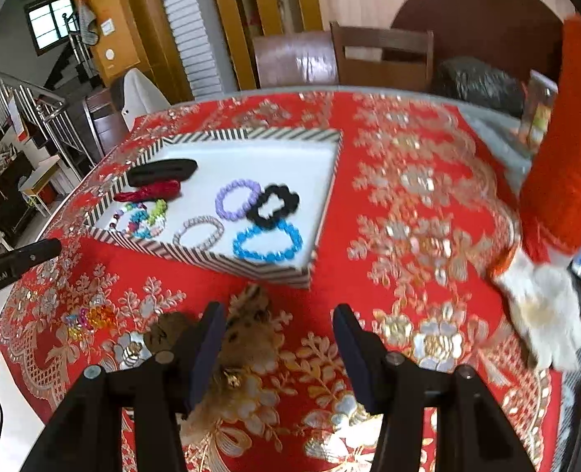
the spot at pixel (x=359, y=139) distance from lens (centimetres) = 37.7
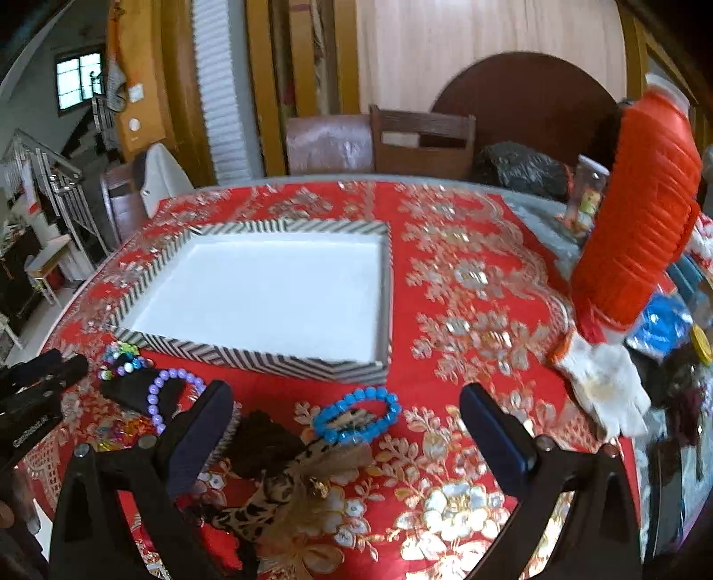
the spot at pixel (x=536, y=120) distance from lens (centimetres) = 73.5
